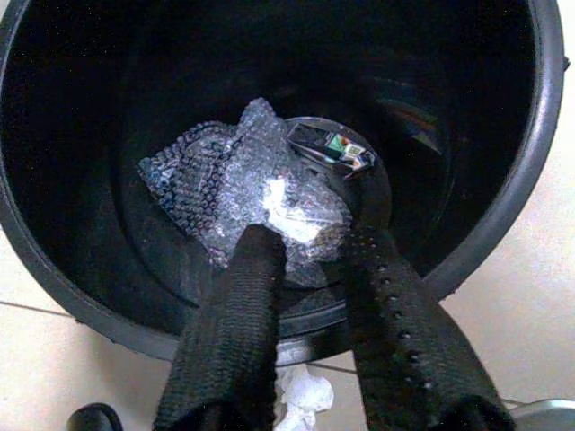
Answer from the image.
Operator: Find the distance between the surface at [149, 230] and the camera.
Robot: It's about 27.6 centimeters away.
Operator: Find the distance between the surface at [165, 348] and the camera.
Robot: It's about 14.5 centimeters away.
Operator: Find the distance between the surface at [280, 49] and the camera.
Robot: It's about 29.3 centimeters away.
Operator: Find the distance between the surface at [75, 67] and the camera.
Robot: It's about 21.2 centimeters away.
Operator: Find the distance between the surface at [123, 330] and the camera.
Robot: It's about 15.0 centimeters away.
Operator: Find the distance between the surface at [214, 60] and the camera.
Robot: It's about 28.8 centimeters away.
